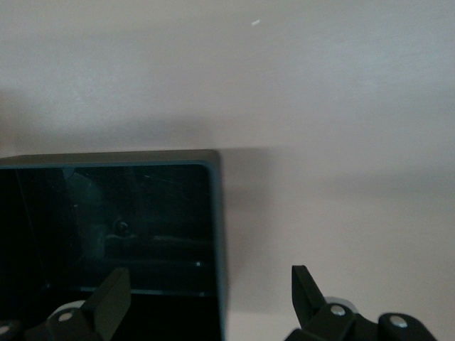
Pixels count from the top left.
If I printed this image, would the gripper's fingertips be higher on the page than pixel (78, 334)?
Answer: Yes.
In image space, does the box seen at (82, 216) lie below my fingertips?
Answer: No.
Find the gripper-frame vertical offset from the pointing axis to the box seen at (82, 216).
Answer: Move 2.9 centimetres down.
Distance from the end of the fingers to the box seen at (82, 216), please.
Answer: I'd put it at 29.7 centimetres.
